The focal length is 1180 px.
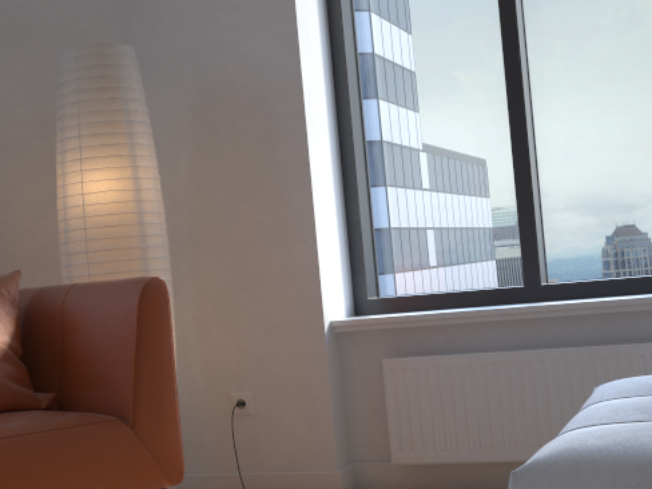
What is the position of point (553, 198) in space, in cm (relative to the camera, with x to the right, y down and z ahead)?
(80, -16, 422)

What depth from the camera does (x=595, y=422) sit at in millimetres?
2352

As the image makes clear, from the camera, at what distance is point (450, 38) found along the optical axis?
434 cm

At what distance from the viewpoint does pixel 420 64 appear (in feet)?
14.4

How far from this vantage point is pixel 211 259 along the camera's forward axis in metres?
4.14

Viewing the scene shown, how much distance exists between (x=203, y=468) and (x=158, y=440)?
1237 mm

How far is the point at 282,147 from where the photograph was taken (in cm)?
406

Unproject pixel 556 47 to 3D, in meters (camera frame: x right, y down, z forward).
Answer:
(0.81, -0.69, 4.22)

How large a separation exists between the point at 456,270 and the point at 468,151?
0.43 meters

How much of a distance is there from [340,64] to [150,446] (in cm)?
189

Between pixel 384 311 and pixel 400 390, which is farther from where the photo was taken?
pixel 384 311

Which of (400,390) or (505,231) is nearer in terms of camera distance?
(400,390)

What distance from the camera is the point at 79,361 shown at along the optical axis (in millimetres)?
3125

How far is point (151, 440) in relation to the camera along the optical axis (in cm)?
295

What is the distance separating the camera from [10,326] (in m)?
3.19

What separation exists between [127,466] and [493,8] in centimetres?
225

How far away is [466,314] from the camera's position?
3.91m

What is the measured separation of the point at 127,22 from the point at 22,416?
1819mm

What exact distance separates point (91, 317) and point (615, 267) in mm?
1929

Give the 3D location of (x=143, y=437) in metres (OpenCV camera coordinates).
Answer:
(-0.46, 0.48, 2.93)
